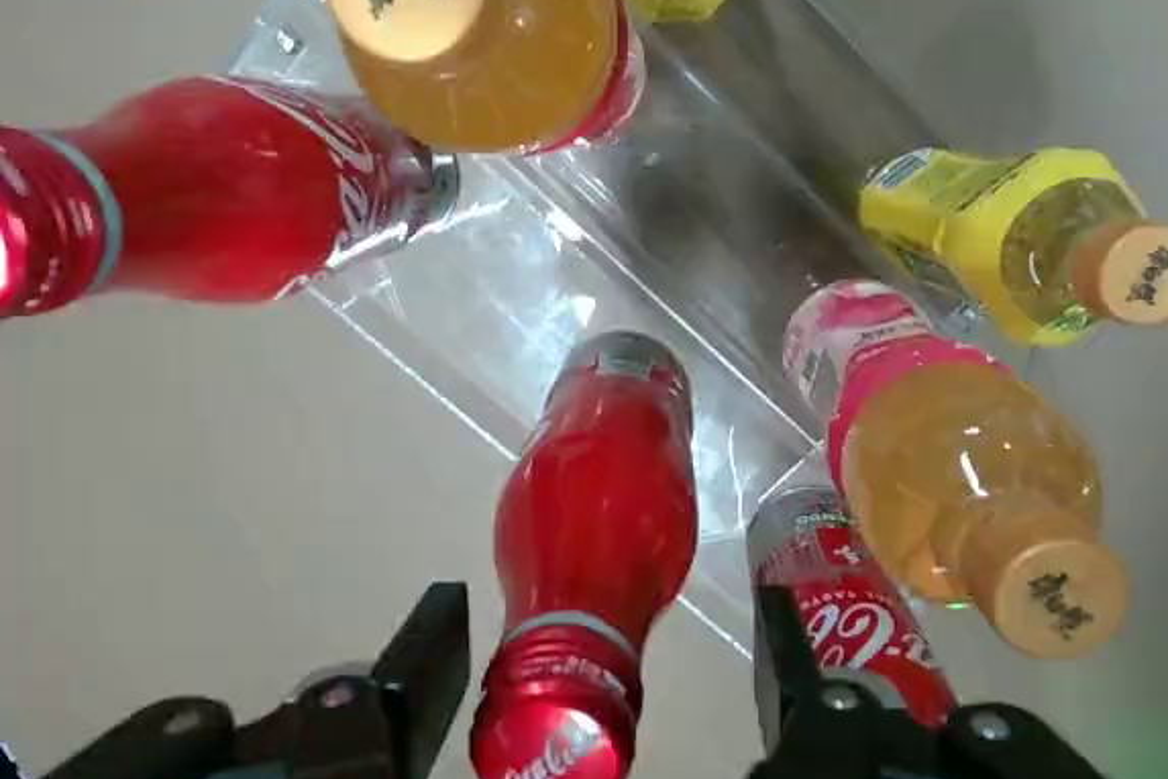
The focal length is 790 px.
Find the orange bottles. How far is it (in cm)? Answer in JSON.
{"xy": [926, 474], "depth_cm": 20.2}
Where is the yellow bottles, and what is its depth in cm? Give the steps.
Location: (977, 227)
Edge pixels: (1030, 153), (1030, 345)
Apparent size = 345 - 153 = 192 px
True size ≈ 6.6 cm
Depth = focal length * true size / apparent size = 790 * 6.6 / 192 = 27.2 cm
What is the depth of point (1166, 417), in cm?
46.0
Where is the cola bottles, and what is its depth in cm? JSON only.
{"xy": [598, 543], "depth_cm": 16.9}
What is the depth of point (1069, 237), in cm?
24.4
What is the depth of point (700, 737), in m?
0.53
